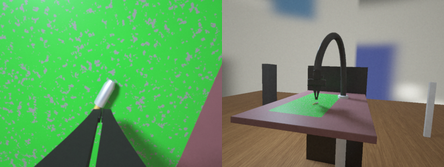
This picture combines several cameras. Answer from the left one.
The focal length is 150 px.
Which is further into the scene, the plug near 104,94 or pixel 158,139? Pixel 158,139.
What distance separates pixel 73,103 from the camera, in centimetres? 17.3 cm.
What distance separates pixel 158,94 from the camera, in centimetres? 16.8 cm.
